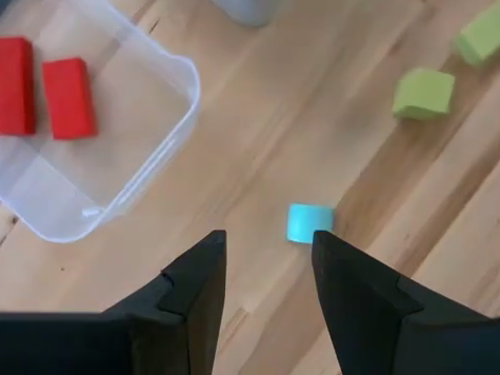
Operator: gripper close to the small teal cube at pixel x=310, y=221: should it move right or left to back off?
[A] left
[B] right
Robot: A
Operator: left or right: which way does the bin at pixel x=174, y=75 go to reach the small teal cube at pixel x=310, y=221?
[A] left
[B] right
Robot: B
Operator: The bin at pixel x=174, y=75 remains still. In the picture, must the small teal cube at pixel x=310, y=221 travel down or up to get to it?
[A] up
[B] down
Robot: A
